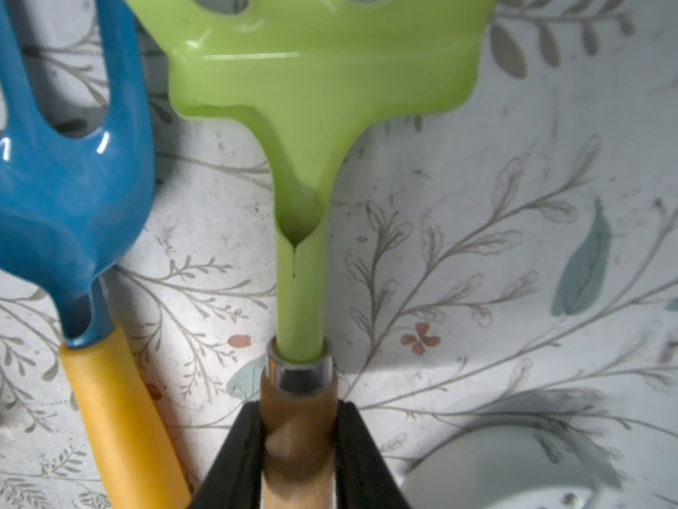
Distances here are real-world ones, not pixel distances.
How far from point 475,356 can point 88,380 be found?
0.429ft

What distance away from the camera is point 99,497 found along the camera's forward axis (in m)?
0.134

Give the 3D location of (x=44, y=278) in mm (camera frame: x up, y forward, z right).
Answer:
(-7, 81, -92)

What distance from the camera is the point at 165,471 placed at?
0.354 ft

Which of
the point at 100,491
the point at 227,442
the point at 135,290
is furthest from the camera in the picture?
the point at 100,491

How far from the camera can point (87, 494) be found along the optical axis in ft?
0.435

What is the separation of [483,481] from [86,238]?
0.150m

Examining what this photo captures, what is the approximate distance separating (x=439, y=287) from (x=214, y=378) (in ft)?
0.292

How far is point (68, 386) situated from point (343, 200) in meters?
0.132

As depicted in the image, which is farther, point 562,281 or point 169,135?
point 562,281

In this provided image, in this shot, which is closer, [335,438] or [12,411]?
[335,438]

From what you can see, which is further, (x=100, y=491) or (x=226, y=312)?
(x=100, y=491)

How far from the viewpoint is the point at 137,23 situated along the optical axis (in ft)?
0.223

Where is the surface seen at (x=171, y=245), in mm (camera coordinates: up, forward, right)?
(3, 91, -55)

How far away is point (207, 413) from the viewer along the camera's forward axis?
11.7 centimetres

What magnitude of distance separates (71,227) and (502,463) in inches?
6.23

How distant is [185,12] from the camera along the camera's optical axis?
59 mm

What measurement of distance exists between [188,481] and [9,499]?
0.099 m

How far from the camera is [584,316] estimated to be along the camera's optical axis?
0.353 feet

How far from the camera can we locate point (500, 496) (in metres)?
0.103

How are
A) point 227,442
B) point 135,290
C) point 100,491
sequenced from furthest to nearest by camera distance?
point 100,491
point 135,290
point 227,442

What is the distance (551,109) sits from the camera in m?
0.084

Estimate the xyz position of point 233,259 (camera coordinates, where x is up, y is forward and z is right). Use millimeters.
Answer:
(-1, 93, -35)
